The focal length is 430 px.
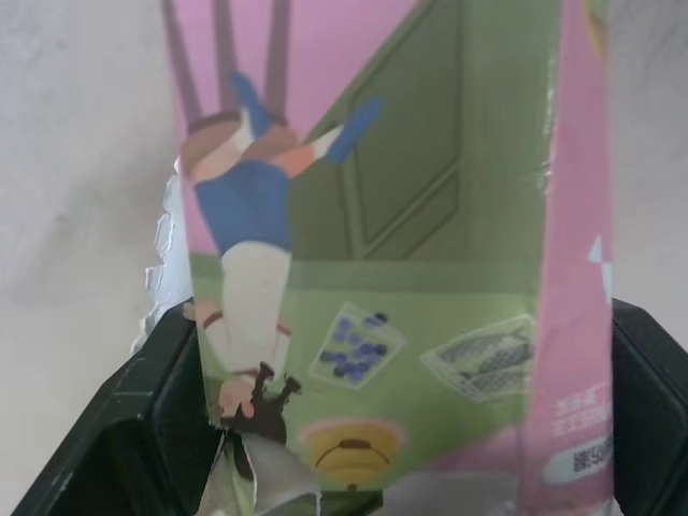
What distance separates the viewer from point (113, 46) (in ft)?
0.331

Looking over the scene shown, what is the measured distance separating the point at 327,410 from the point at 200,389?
0.070 feet

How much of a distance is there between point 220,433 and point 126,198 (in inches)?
2.74

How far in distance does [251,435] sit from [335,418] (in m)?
0.014

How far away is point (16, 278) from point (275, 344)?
10.4 cm

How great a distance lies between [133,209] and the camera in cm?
11.0

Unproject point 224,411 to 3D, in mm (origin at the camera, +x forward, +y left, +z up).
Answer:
(66, 19, -24)

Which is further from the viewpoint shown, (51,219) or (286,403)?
(51,219)

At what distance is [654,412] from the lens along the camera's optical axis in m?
0.060

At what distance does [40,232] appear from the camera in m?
0.116

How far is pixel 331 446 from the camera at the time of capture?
63 mm

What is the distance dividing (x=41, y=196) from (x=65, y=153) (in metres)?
0.015

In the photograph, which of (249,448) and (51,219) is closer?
(249,448)

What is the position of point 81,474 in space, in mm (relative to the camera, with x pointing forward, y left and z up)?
(53, 34, -28)

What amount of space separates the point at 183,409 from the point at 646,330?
7.3cm

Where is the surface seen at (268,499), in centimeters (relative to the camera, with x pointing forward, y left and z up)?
(6.7, 1.2, -3.8)

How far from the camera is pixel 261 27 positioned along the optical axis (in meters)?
0.055

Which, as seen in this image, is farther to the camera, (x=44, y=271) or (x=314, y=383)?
(x=44, y=271)

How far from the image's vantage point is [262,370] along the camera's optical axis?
62mm

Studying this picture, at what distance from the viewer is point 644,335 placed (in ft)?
0.216

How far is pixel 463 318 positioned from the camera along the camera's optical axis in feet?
0.187
